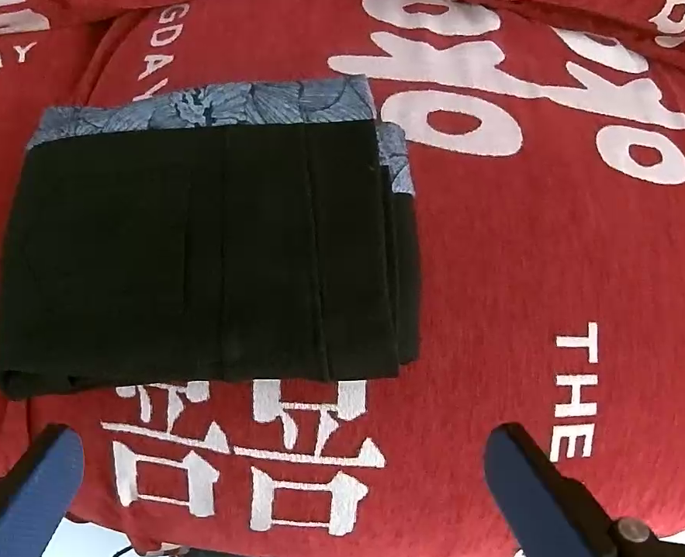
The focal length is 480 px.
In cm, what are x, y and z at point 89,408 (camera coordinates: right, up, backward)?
(-19.7, -10.3, -32.8)

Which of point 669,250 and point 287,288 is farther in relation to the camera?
point 669,250

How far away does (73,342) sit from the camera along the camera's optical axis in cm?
26.2

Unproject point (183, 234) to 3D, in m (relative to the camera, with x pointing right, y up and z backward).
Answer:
(-0.096, 0.027, -0.278)

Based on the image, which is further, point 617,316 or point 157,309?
point 617,316

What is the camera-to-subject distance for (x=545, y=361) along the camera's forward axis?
1.109 ft

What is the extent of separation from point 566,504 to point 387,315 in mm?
203

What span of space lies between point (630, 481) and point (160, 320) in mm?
394

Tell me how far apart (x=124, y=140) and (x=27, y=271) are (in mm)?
111

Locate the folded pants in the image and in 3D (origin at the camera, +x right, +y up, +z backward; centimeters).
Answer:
(209,248), at (-7.9, 1.8, -27.7)

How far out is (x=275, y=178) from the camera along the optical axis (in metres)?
0.289

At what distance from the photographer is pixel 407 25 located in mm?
407

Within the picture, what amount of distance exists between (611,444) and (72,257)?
0.428m

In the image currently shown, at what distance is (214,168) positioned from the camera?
289mm

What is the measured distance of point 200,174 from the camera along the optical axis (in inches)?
11.33

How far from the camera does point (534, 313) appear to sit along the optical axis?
1.129ft

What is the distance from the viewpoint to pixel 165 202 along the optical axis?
11.10 inches

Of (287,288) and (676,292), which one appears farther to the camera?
(676,292)
